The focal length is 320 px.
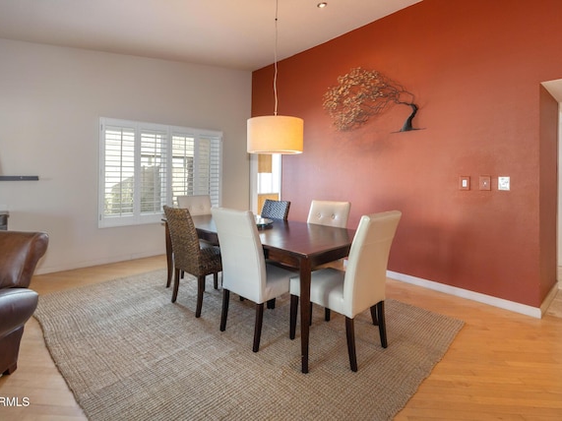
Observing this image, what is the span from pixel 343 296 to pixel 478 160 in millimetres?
2130

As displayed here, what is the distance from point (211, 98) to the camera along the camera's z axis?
17.1ft

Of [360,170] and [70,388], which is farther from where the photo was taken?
[360,170]

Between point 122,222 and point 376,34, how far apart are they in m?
4.08

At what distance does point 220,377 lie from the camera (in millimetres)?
1901

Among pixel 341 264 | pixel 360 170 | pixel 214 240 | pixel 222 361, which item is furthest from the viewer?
pixel 360 170

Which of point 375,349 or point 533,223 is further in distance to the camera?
point 533,223

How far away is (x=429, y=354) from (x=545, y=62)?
2552 mm

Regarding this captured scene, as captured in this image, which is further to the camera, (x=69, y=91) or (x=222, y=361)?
(x=69, y=91)

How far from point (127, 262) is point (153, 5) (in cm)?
316

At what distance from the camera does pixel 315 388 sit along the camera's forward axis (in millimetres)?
1814

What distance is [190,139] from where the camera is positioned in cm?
499

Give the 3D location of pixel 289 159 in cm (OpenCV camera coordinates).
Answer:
(14, -79, 500)

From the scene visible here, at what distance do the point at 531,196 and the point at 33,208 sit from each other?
17.1ft

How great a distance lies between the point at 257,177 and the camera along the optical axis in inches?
231

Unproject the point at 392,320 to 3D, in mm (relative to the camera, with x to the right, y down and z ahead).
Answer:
(935, 924, 2720)

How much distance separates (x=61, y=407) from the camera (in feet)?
5.36

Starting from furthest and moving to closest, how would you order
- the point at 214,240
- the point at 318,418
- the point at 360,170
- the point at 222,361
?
the point at 360,170 > the point at 214,240 > the point at 222,361 > the point at 318,418

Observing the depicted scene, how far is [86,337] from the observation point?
7.68ft

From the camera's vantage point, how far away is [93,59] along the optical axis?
4.07m

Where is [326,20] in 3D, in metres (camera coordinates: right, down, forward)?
(0.52, -2.20, 3.72)

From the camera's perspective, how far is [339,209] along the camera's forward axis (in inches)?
125

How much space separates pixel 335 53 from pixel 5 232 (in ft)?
13.3
